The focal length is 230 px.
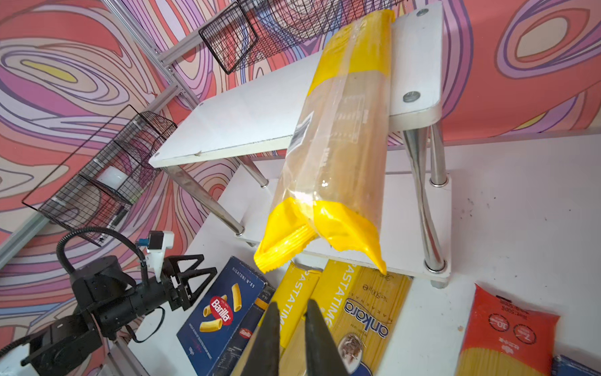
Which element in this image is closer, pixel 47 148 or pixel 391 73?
pixel 391 73

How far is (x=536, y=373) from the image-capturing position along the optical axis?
0.292 m

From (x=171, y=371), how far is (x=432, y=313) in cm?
59.6

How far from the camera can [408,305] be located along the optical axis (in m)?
0.409

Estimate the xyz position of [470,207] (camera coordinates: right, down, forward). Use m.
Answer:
(0.333, 0.036, 0.461)

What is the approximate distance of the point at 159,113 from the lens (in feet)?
2.502

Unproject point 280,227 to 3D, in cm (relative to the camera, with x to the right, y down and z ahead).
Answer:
(-1.4, 2.5, 15.1)

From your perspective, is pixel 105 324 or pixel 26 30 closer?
pixel 105 324

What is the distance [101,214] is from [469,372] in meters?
0.894

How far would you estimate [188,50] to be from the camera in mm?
668

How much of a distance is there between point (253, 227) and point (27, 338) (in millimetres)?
434

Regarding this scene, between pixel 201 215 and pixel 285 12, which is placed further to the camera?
pixel 201 215

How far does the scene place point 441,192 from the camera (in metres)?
0.436

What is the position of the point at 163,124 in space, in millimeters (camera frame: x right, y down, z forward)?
(-494, -214, 778)

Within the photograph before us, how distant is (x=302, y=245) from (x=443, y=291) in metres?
0.369

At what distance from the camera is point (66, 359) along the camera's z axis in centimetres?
34.3

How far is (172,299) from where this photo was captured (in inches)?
17.17

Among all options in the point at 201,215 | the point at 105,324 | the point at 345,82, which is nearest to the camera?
the point at 345,82

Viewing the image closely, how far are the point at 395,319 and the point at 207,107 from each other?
1.756 ft

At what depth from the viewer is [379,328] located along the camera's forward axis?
0.389m

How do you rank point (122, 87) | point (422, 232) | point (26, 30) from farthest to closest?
point (122, 87) → point (26, 30) → point (422, 232)

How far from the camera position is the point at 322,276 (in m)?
0.489

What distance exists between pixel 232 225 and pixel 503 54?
26.31 inches
